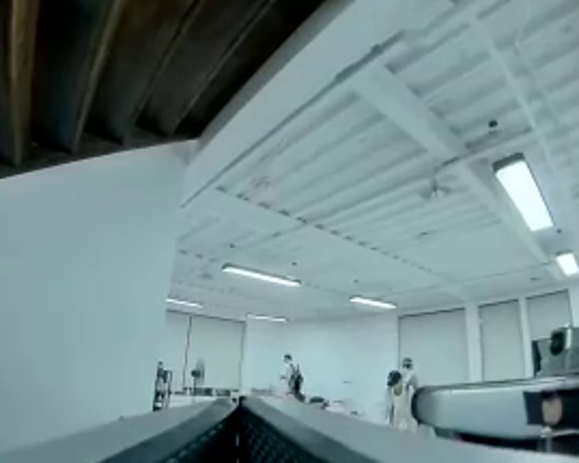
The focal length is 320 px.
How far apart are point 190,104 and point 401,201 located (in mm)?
1920

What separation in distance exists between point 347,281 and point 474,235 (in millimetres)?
1864

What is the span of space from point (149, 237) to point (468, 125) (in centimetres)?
204.6

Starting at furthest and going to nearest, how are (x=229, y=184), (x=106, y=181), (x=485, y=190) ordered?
(x=229, y=184)
(x=485, y=190)
(x=106, y=181)

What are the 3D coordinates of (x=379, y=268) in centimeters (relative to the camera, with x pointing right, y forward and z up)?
(116.7, 416.0, -46.6)

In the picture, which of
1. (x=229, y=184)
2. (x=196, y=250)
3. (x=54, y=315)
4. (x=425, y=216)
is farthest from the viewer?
(x=196, y=250)

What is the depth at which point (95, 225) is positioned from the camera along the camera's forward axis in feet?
4.664

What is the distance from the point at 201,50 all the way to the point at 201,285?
3.447 meters

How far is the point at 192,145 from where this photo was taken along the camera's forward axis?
1.913 m

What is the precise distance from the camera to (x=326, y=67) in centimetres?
130.7

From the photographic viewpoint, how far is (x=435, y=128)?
1.806 meters

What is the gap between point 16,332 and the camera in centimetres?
105.9

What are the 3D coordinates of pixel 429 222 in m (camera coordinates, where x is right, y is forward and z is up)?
(1.350, 3.071, 0.085)

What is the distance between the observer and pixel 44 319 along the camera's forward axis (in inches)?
45.73

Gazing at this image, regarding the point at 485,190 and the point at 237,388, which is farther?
the point at 237,388

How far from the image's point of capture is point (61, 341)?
47.05 inches

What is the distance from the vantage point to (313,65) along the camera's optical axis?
129.6 centimetres

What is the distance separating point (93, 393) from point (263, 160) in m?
1.809

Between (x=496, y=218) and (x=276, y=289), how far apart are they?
2728mm

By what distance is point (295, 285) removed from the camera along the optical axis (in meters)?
4.236

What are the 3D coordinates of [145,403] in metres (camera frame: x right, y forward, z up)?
(-0.733, 1.465, -0.909)

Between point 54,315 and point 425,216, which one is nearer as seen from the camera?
point 54,315

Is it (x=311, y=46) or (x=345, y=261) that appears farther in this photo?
(x=345, y=261)
